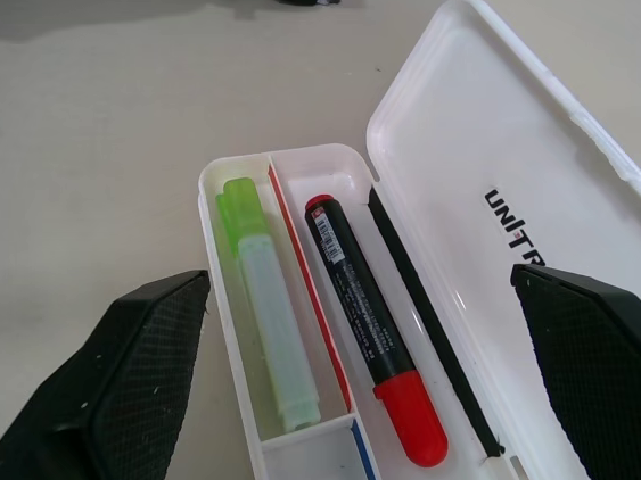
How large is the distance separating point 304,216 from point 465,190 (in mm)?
76

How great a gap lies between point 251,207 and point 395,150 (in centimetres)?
7.7

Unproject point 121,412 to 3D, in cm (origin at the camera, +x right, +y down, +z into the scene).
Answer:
(-2.8, 2.4, 6.3)

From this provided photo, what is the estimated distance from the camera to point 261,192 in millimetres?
234

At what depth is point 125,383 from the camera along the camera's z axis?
0.210 feet

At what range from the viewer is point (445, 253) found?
195 mm

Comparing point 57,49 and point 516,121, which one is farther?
point 57,49

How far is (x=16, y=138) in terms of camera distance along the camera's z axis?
240 millimetres

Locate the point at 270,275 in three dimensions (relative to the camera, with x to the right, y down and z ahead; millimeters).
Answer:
(-20, 15, 184)

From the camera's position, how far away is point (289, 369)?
0.164 meters

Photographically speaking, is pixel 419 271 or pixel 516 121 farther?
pixel 419 271

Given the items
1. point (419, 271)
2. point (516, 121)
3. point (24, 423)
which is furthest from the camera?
point (419, 271)

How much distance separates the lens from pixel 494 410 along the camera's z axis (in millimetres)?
168

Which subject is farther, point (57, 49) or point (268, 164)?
point (57, 49)

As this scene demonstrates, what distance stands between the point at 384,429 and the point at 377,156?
0.422 ft

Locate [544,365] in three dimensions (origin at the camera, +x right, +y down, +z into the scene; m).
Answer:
(0.045, 0.025, 0.089)

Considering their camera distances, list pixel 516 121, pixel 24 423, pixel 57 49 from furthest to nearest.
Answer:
1. pixel 57 49
2. pixel 516 121
3. pixel 24 423

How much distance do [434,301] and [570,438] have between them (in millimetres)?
116

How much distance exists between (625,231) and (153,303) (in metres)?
0.131

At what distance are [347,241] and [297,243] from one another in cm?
2.3

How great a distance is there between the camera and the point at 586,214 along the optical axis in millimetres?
141

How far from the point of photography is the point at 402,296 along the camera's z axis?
0.211 m

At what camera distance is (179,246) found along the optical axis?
21.6cm
